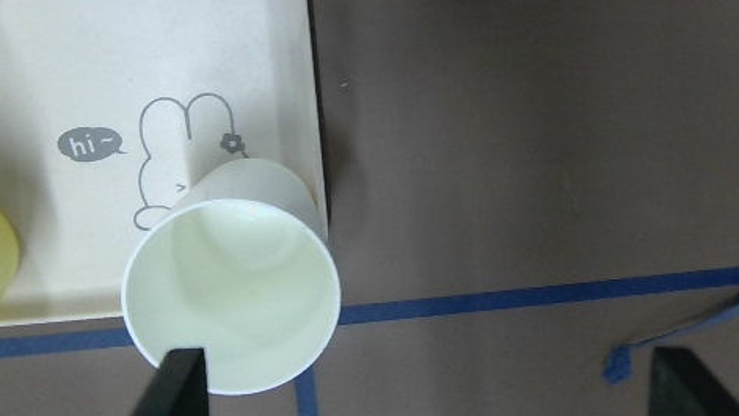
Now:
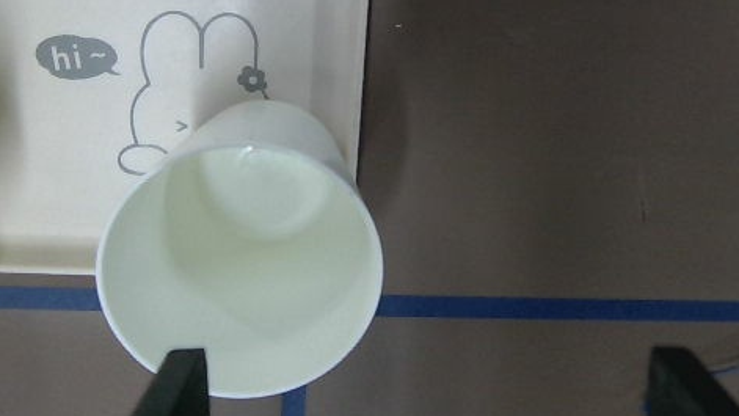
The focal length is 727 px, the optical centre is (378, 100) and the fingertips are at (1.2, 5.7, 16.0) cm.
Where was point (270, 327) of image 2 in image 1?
[265, 338]
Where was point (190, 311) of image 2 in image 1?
[201, 332]
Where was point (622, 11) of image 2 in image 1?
[525, 50]
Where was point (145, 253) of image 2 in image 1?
[158, 292]
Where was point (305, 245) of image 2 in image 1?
[292, 271]
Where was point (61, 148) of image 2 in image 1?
[88, 217]
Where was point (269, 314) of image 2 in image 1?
[264, 329]
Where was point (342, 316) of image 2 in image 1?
[318, 323]
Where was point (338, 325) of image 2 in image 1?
[315, 331]
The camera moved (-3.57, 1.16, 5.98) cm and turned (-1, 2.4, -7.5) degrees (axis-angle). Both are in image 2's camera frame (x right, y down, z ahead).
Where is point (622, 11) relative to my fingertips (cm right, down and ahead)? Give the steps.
In image 1: (525, 50)
Lens distortion: small
With the camera's turn undone = (525, 50) rotated by (1, -2.4, 7.5) degrees = (500, 55)
Shift in x = 500 - 622 = -122 px
Pixels from centre = 500 - 378 = 122 px
Depth = (focal length · move right - pixels from centre · move ahead) / shift = (727 · (-3.57) - 122 · 5.98) / (-122) = (-2595.39 - 729.56) / (-122) = -3324.95 / (-122) = 27.3 cm
Right of the camera = (x - centre x) · depth / focal length = (622 - 378) · 27.3 / 727 = 9.2 cm
Down from the camera = (y - centre y) · depth / focal length = (11 - 100) · 27.3 / 727 = -3.3 cm
Offset = (right, down, depth) - fingertips = (9.2, -3.3, 27.3) - (1.2, 5.7, 16.0) = (8.0, -9.0, 11.3) cm
Would closing now pinch that exact spot? no
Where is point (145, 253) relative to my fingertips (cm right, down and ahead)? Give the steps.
In image 1: (158, 292)
Lens distortion: small
With the camera's turn undone = (158, 292) rotated by (1, -2.4, 7.5) degrees = (103, 249)
Shift in x = 103 - 145 = -42 px
Pixels from centre = 103 - 378 = -275 px
Depth = (focal length · move right - pixels from centre · move ahead) / shift = (727 · (-3.57) - (-275) · 5.98) / (-42) = (-2595.39 - (-1644.5)) / (-42) = -950.89 / (-42) = 22.6 cm
Right of the camera = (x - centre x) · depth / focal length = (145 - 378) · 22.6 / 727 = -7.2 cm
Down from the camera = (y - centre y) · depth / focal length = (253 - 100) · 22.6 / 727 = 4.8 cm
Offset = (right, down, depth) - fingertips = (-7.2, 4.8, 22.6) - (1.2, 5.7, 16.0) = (-8.4, -0.9, 6.6) cm
Would closing now pinch that exact spot? no
